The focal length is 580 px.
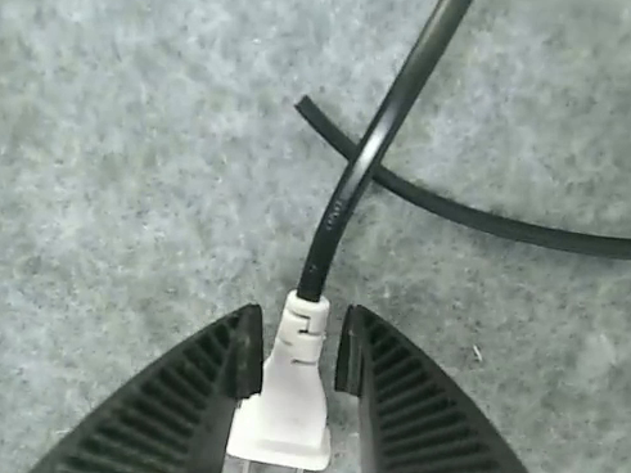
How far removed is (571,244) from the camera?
0.439ft

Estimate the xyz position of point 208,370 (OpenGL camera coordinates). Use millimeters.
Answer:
(-19, -24, -104)

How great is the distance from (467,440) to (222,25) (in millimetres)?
94

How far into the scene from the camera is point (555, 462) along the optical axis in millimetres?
147

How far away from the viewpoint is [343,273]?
135 millimetres

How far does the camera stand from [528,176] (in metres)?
0.132

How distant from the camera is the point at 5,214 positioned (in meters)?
0.130

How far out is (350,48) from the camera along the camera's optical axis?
0.126m

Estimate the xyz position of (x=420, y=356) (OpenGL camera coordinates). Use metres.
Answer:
(0.020, -0.023, -0.110)

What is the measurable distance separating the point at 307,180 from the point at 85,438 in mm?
70

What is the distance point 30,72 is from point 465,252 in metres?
0.105

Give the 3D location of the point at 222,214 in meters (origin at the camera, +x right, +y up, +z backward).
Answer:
(-0.021, 0.005, -0.132)

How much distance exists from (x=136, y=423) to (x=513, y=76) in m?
0.103

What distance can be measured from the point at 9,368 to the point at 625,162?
15.1cm

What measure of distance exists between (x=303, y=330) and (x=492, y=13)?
0.079 metres

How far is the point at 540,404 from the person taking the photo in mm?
144

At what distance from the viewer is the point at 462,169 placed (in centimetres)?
13.1

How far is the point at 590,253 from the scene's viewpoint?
135 mm
